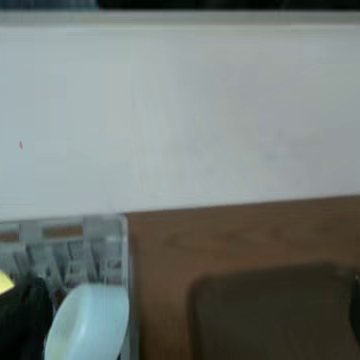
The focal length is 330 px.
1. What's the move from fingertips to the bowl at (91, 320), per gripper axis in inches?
Move 4.4 in left, 8.2 in down and 6.6 in forward.
